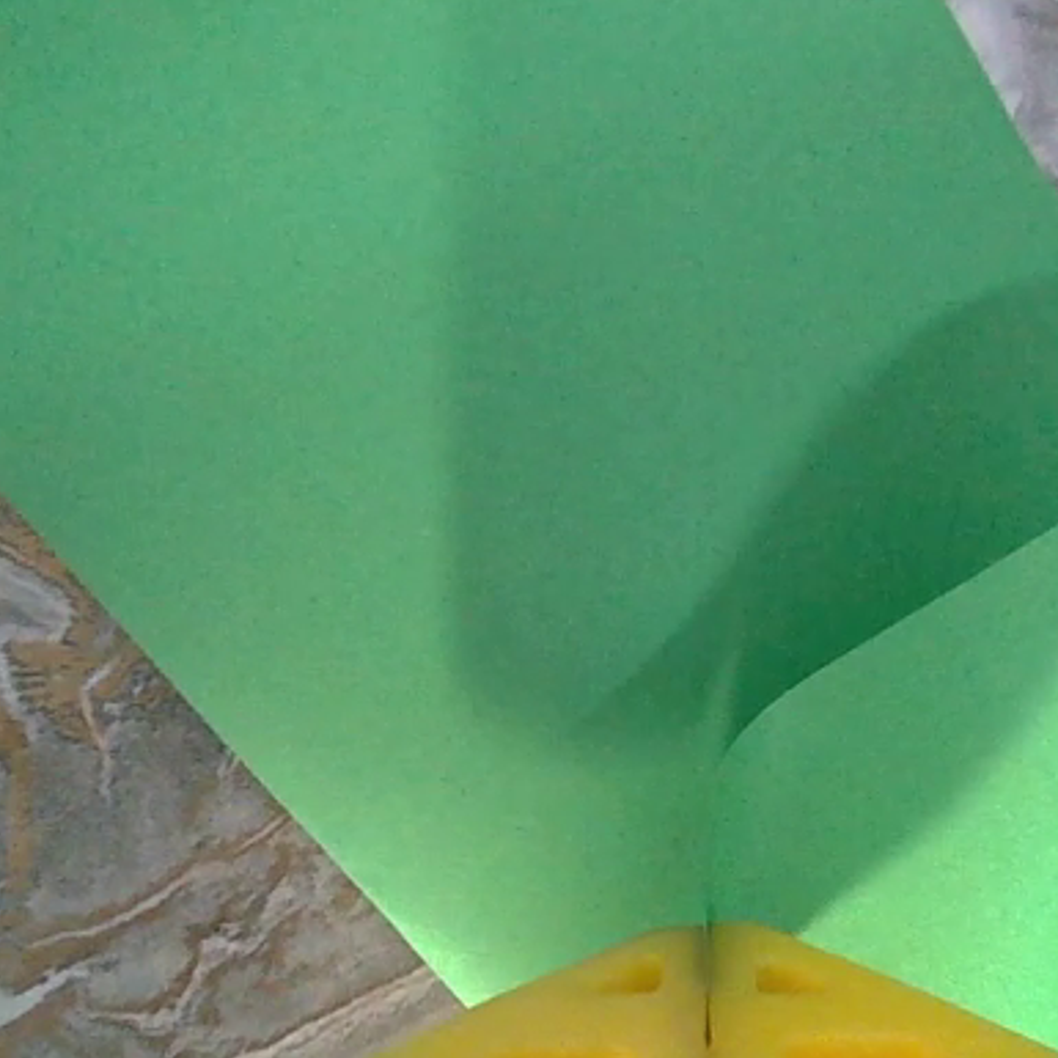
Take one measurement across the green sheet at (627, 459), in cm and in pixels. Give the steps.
Actual size ≈ 9.7 cm
Edges: (268, 783), (1005, 118)
Size in pixels = √((1005 - 268)² + (783 - 118)²) = 993 px
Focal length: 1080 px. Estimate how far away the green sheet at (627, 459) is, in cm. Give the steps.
Distance = focal length · actual size / size in pixels = 1080 · 9.7 / 993 = 10.5 cm
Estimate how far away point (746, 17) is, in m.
0.102
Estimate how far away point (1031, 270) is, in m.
0.113
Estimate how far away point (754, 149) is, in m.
0.102
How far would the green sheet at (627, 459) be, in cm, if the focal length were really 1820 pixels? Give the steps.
Distance = focal length · actual size / size in pixels = 1820 · 9.7 / 993 = 17.8 cm
